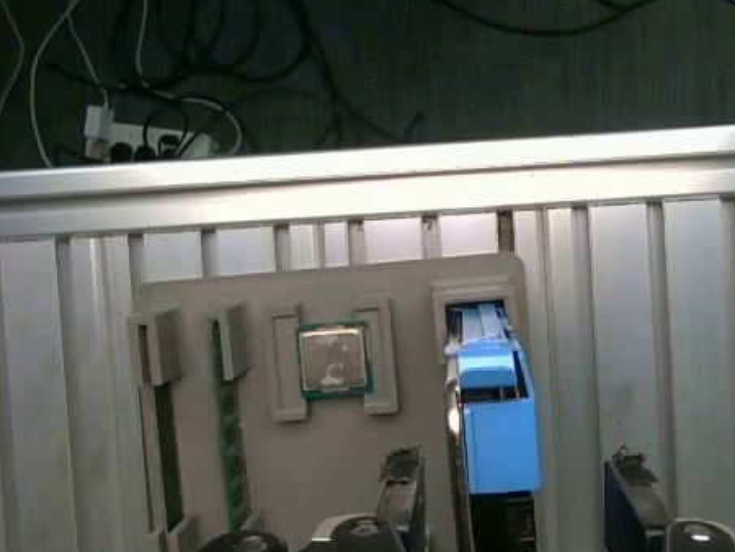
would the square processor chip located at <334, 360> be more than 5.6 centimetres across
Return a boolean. false
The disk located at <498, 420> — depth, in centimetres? 18.5
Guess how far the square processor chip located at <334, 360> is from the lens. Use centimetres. 32.5
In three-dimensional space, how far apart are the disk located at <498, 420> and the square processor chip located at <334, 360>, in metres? 0.159
